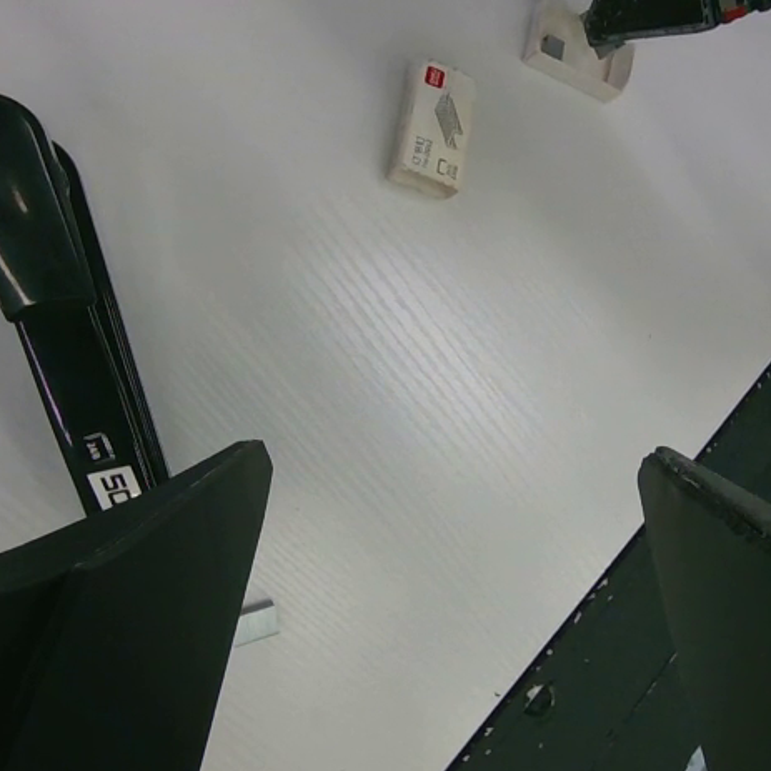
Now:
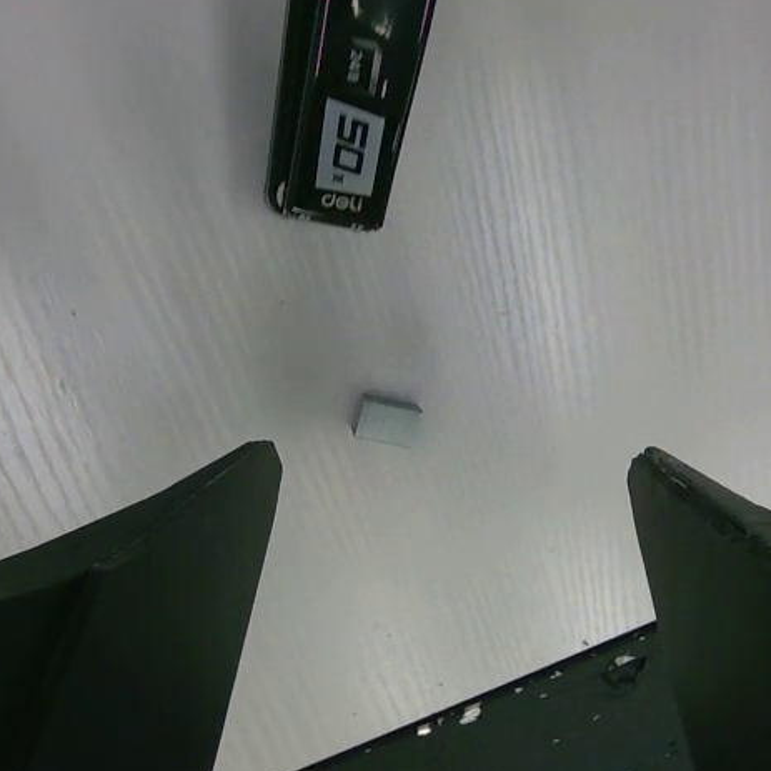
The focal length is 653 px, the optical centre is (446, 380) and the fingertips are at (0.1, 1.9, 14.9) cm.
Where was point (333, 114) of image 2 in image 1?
[95, 479]
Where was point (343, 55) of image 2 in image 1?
[83, 449]
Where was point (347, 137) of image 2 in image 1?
[112, 486]
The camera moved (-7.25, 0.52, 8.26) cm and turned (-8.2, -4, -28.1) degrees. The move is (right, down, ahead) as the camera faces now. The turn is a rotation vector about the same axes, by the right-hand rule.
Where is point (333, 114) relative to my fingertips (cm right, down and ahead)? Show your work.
Same point in image 1: (95, 479)
Lens distortion: small
Corrected for the turn = (95, 479) rotated by (8.2, 4, 28.1) degrees = (165, 226)
Disparity in x = 165 - 333 = -168 px
Pixels from centre = 165 - 446 = -281 px
Depth = (focal length * move right - pixels from centre * move ahead) / disparity = (653 * (-7.25) - (-281) * 8.26) / (-168) = (-4734.25 - (-2321.06)) / (-168) = -2413.19 / (-168) = 14.4 cm
Right of the camera = (x - centre x) * depth / focal length = (333 - 446) * 14.4 / 653 = -2.5 cm
Down from the camera = (y - centre y) * depth / focal length = (114 - 380) * 14.4 / 653 = -5.9 cm
Offset = (right, down, depth) - fingertips = (-2.5, -5.9, 14.4) - (0.1, 1.9, 14.9) = (-2.6, -7.8, -0.5) cm
Between the fingers? no
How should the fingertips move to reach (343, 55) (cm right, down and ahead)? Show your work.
Same point in image 1: (83, 449)
Lens distortion: small
Corrected for the turn = (83, 449) rotated by (8.2, 4, 28.1) degrees = (167, 194)
Disparity in x = 167 - 343 = -176 px
Pixels from centre = 167 - 446 = -279 px
Depth = (focal length * move right - pixels from centre * move ahead) / disparity = (653 * (-7.25) - (-279) * 8.26) / (-176) = (-4734.25 - (-2304.54)) / (-176) = -2429.71 / (-176) = 13.8 cm
Right of the camera = (x - centre x) * depth / focal length = (343 - 446) * 13.8 / 653 = -2.2 cm
Down from the camera = (y - centre y) * depth / focal length = (55 - 380) * 13.8 / 653 = -6.9 cm
Offset = (right, down, depth) - fingertips = (-2.2, -6.9, 13.8) - (0.1, 1.9, 14.9) = (-2.3, -8.8, -1.1) cm
Between the fingers? no
